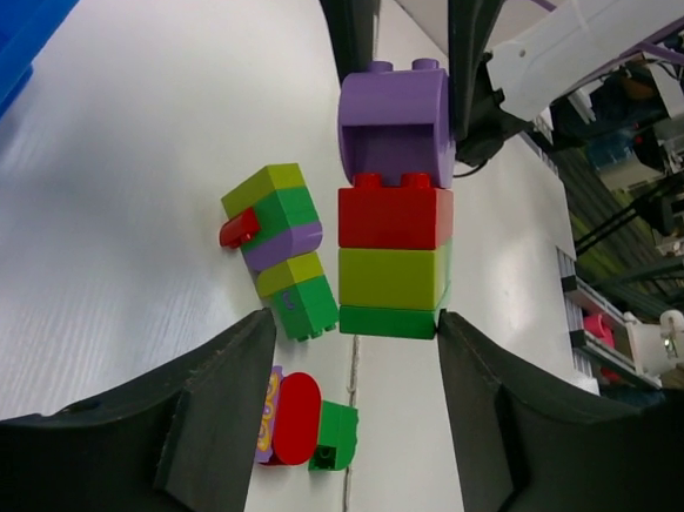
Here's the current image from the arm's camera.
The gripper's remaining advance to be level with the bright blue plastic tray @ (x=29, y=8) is 158 mm.
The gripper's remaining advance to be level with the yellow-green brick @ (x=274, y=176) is 180 mm.
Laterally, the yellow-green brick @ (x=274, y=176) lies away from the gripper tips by 64 mm left.
